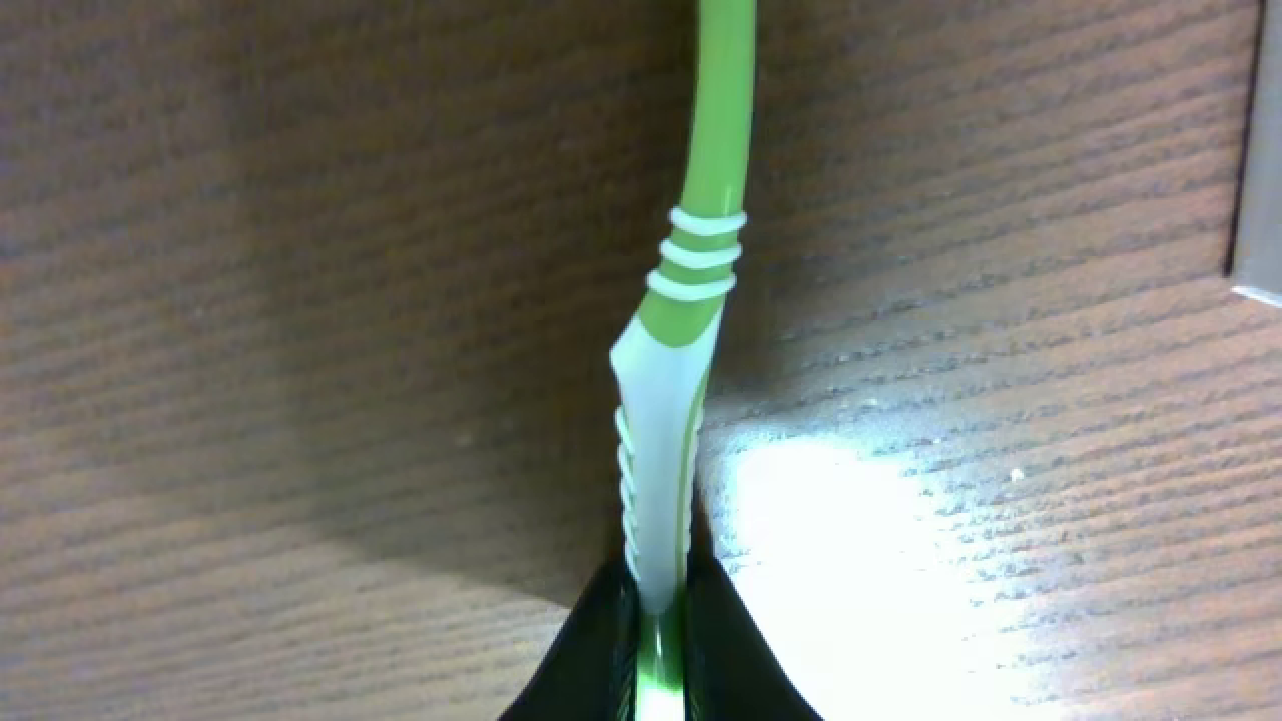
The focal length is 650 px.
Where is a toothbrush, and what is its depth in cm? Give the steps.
Pixel: (662, 353)
Edges: (612, 349), (710, 362)
Span in pixels = √((710 − 612)² + (362 − 349)²) = 99 px
Actual span ≈ 1.1 cm
Distance = focal length × actual span / span in pixels = 650 × 1.1 / 99 = 7.2 cm
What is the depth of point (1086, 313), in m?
0.079
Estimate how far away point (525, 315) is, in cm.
7.9
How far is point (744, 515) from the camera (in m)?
0.090
